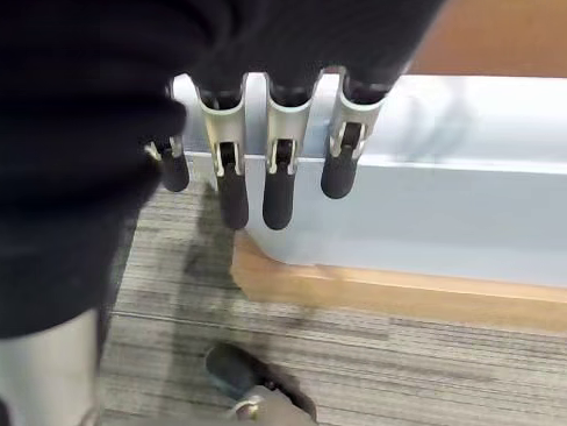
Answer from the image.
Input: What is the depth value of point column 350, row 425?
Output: 54.9 centimeters.
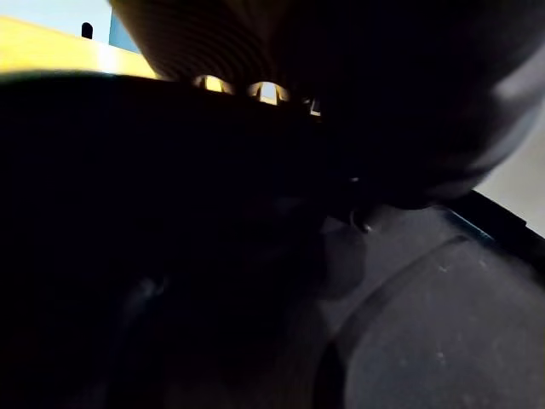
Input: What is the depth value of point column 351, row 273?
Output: 8.4 centimeters.
